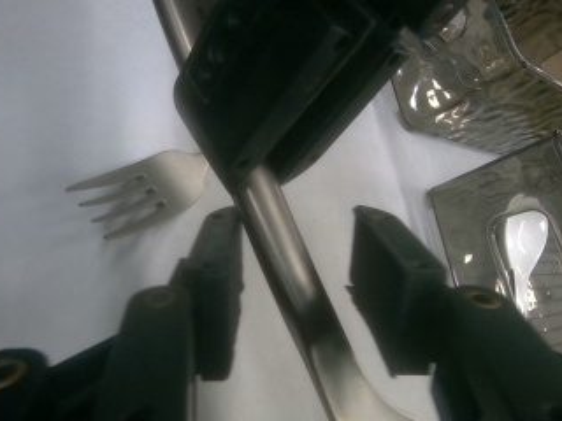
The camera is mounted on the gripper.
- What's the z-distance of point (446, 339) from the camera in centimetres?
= 6.6
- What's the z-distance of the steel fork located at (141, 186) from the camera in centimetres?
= 13.5
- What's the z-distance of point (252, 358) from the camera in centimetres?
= 14.2
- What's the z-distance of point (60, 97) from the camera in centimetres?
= 13.1
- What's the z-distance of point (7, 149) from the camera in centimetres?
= 11.6
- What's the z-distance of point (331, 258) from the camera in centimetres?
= 18.3
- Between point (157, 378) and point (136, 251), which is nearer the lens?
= point (157, 378)
